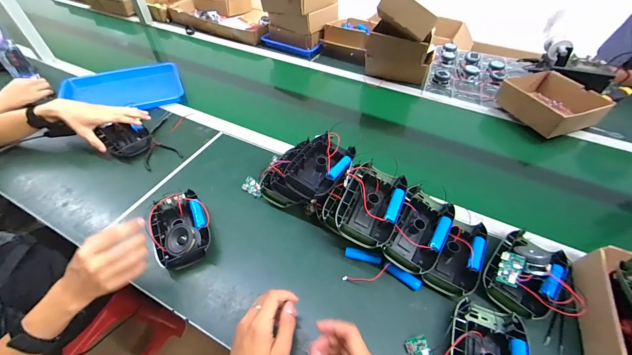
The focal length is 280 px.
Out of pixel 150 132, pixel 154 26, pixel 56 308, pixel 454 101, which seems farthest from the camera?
pixel 154 26

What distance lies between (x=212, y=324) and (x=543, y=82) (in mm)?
1125

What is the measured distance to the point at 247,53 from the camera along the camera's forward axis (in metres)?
1.202

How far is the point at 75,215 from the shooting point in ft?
1.903

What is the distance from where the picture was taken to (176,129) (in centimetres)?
75.8

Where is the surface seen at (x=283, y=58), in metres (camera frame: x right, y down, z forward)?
(-0.127, -0.469, 1.083)

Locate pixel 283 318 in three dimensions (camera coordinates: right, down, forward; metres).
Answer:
(-0.044, 0.193, 0.378)

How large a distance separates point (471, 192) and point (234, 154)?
2.382ft

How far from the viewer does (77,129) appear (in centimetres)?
62.7

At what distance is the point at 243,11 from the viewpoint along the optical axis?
4.695 ft

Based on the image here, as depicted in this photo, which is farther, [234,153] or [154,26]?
[154,26]

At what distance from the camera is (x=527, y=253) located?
0.470m

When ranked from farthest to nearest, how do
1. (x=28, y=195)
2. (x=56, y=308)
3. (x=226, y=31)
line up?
(x=226, y=31) → (x=28, y=195) → (x=56, y=308)

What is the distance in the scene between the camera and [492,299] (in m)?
0.460

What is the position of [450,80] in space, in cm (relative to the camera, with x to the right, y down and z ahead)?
(45.4, -32.9, 93.2)

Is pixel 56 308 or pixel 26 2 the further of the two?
pixel 26 2

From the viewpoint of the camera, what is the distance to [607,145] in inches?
29.78

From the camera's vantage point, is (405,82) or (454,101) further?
(405,82)

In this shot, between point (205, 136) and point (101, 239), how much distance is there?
0.408 meters

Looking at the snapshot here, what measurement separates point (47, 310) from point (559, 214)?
1107 mm

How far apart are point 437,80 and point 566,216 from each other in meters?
0.539

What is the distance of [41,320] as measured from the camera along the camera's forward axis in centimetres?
40.3

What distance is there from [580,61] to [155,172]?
1308 millimetres
